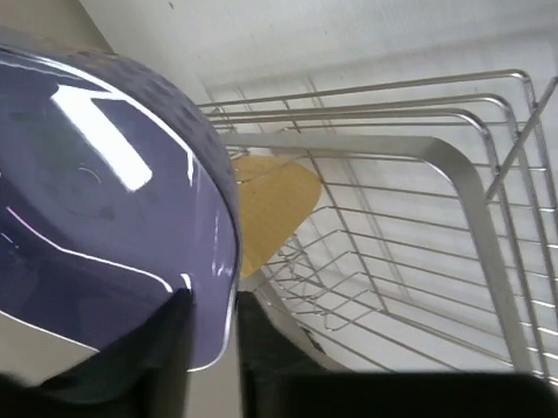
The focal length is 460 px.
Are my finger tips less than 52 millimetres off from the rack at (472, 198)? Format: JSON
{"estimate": false}

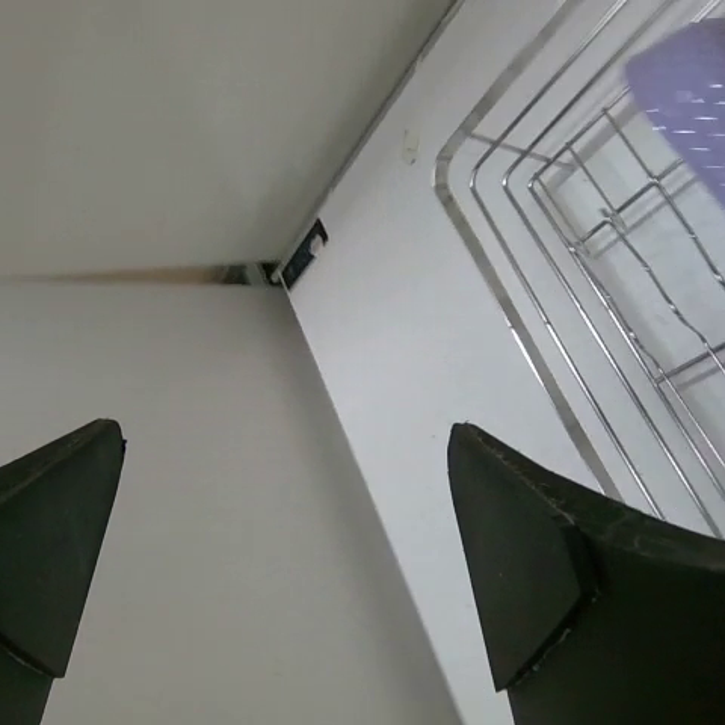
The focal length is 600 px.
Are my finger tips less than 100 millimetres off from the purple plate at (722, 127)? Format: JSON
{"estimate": false}

